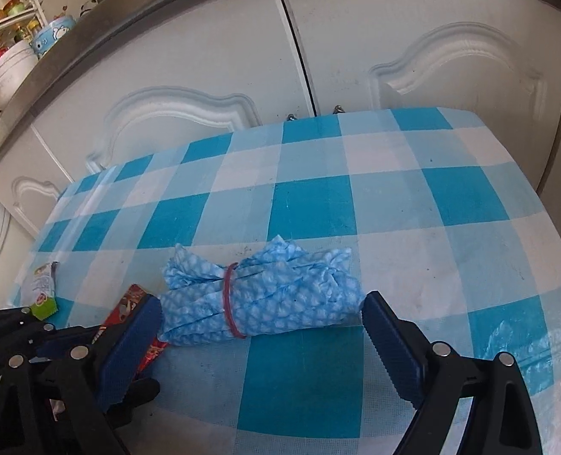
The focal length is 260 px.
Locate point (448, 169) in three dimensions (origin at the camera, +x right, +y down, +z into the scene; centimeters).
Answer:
(13.0, -4.4, 16.8)

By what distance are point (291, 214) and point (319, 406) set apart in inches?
4.76

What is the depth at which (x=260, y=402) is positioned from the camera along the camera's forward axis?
105 mm

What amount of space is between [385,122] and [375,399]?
228 millimetres

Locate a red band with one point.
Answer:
(227, 299)

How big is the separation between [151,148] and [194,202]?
0.159 metres

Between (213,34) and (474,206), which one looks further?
(213,34)

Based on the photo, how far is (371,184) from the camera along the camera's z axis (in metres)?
0.178

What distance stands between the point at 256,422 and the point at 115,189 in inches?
11.77

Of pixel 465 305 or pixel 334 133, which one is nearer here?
pixel 465 305

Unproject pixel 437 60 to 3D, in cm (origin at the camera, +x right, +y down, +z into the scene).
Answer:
(17.1, -17.6, 20.0)

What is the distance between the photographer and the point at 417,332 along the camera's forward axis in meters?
0.080

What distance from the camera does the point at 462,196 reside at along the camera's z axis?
15.0 cm

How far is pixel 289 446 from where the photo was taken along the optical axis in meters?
0.088

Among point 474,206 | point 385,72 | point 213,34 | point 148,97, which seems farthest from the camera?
point 148,97

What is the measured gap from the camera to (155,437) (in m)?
0.096

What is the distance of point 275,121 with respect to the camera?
0.280m

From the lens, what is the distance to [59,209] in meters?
0.308
